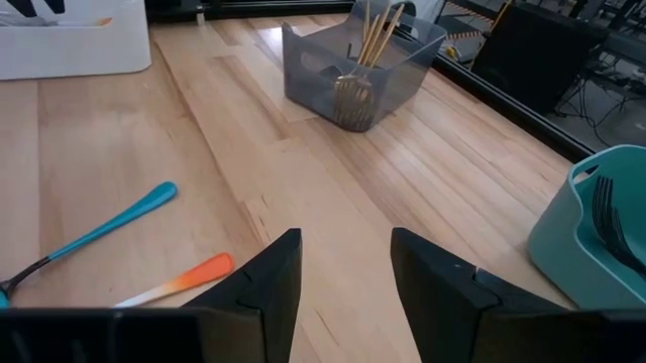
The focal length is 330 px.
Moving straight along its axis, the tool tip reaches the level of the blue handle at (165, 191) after 15.3 centimetres.
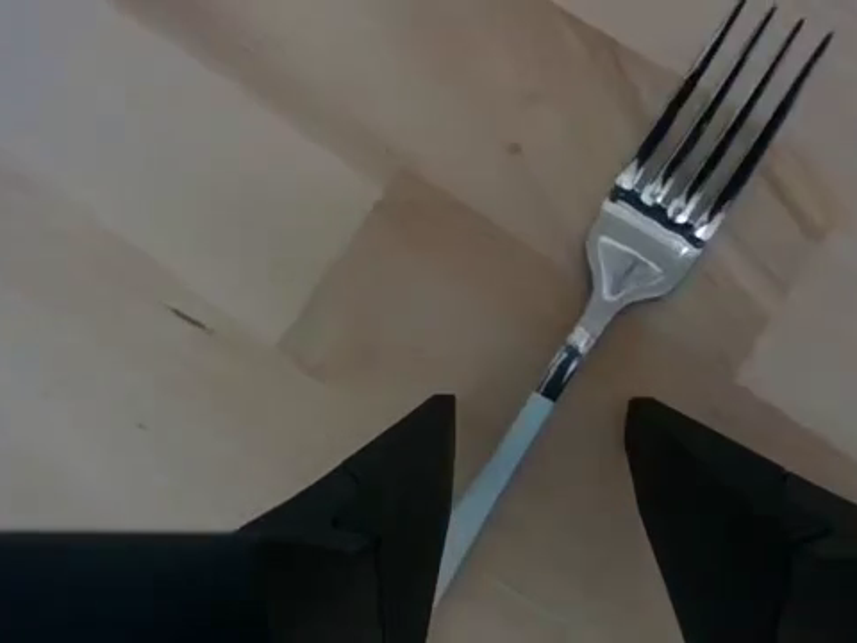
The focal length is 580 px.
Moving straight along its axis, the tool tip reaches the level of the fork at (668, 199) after 1.6 centimetres.
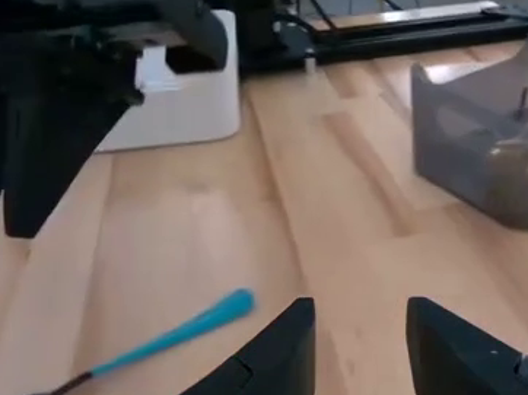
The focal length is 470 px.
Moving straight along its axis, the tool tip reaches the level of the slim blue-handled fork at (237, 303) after 15.5 centimetres.
